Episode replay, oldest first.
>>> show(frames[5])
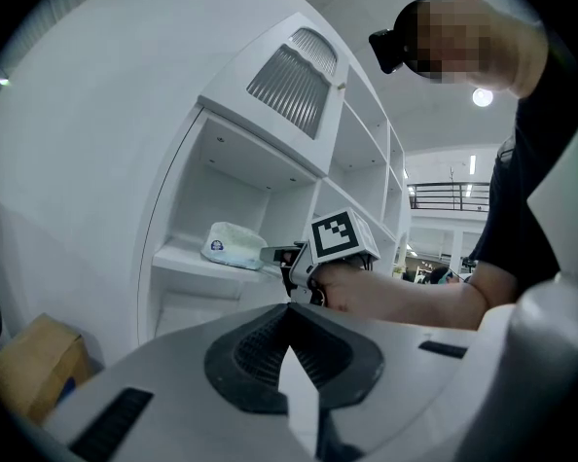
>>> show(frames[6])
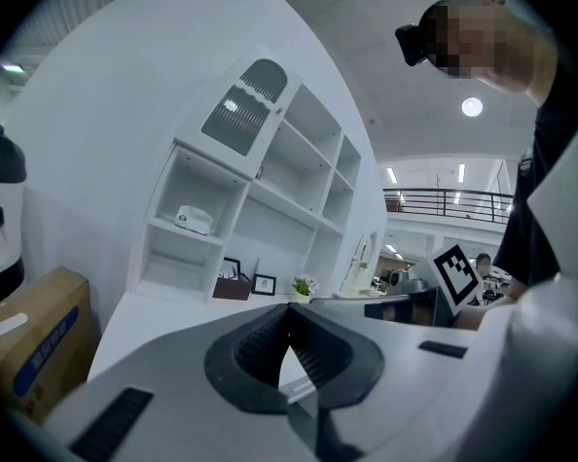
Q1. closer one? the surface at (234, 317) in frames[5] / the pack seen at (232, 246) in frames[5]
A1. The surface at (234, 317) in frames[5].

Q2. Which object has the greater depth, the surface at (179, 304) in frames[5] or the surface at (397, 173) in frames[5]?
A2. The surface at (397, 173) in frames[5].

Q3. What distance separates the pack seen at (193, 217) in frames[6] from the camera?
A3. 44.4 centimeters.

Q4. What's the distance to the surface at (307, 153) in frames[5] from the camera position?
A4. 28.7 centimeters.

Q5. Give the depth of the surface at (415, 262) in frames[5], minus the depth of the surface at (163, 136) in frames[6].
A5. 414.0 centimeters.

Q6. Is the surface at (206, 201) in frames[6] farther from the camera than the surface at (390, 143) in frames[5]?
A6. No.

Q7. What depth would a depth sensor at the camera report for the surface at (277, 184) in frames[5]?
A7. 40.5 centimeters.

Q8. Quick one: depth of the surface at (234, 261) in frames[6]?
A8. 75.2 centimeters.

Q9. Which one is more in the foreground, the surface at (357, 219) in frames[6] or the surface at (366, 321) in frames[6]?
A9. The surface at (366, 321) in frames[6].

